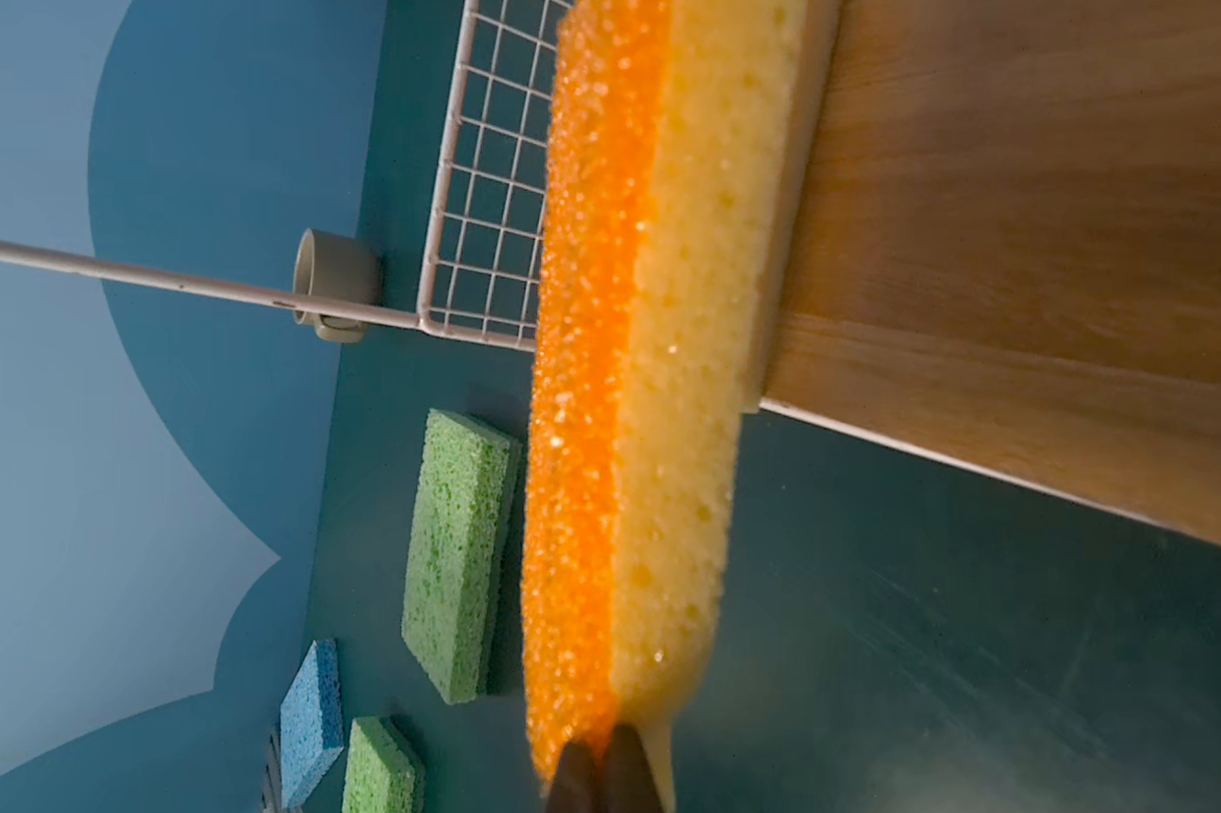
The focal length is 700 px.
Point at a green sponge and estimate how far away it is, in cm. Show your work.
Location: (472, 460)
Opposite edges: (434, 683), (477, 422)
Apparent size = sqrt((477 - 434)^2 + (683 - 422)^2) = 265 px
True size: about 12.0 cm
Distance = focal length * true size / apparent size = 700 * 12.0 / 265 = 31.7 cm
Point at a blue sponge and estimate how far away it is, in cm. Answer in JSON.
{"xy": [313, 708], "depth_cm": 52.3}
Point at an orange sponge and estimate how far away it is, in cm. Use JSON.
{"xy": [696, 34], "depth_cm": 8.7}
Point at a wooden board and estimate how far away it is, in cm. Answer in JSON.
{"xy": [1189, 255], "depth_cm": 11.4}
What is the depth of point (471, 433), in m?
0.324
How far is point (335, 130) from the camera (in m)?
0.639
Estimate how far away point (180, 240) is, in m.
0.600
